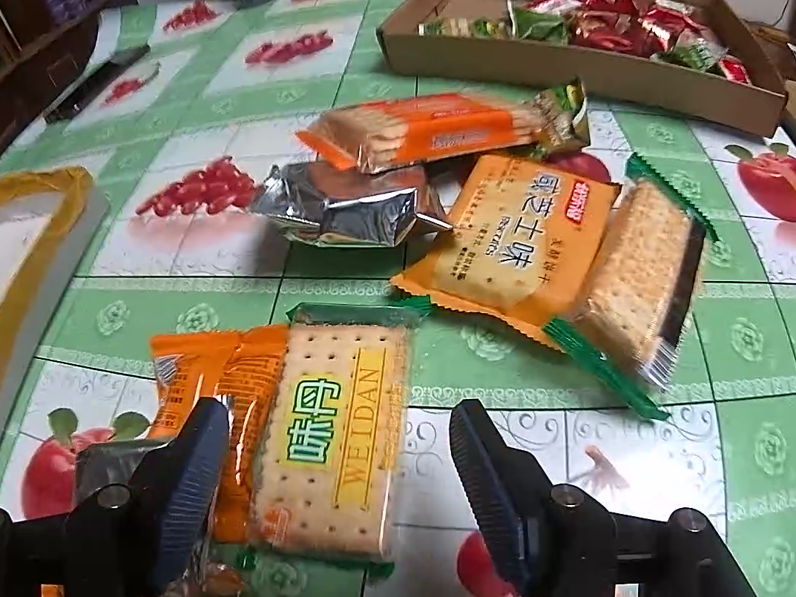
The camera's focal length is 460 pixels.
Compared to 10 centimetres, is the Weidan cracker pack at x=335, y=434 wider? No
